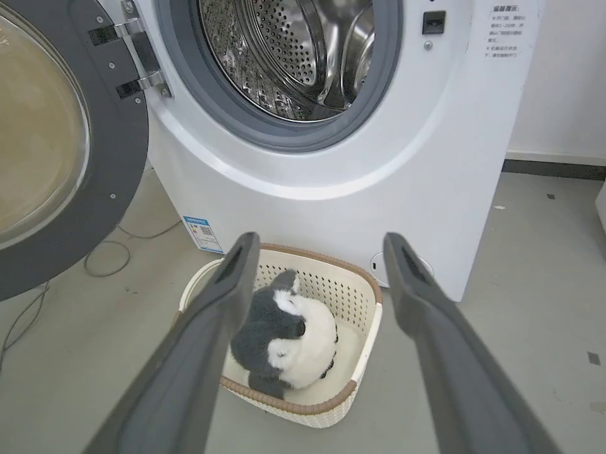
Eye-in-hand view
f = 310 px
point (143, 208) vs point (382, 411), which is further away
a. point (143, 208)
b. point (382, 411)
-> a
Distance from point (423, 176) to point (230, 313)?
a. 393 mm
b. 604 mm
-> a
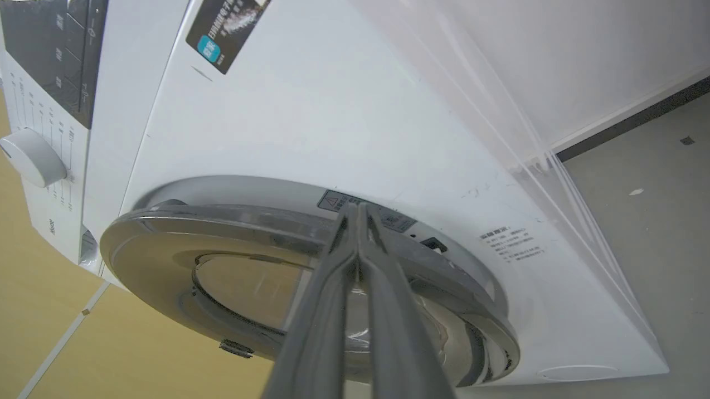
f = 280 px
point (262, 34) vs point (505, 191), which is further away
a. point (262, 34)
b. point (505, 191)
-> b
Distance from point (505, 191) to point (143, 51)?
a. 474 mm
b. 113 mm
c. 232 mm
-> c
